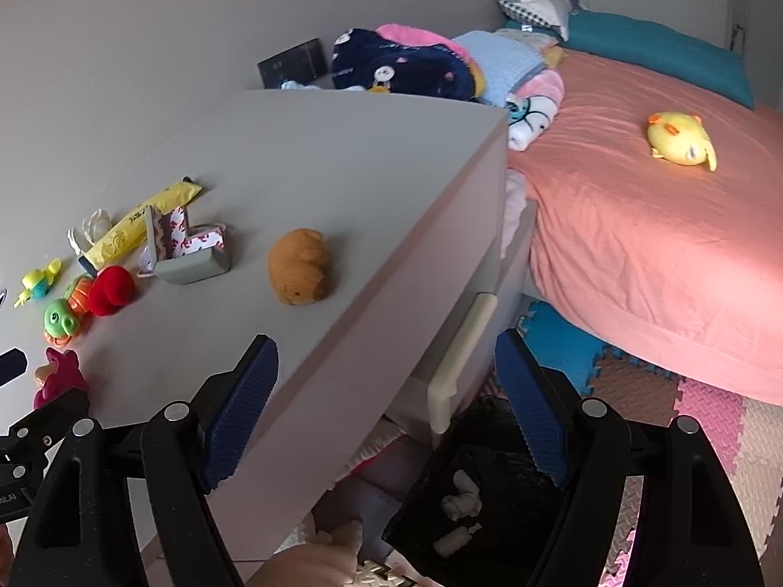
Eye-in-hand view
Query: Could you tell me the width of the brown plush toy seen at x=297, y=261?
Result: roughly 35 millimeters
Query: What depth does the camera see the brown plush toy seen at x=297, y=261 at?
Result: roughly 200 millimeters
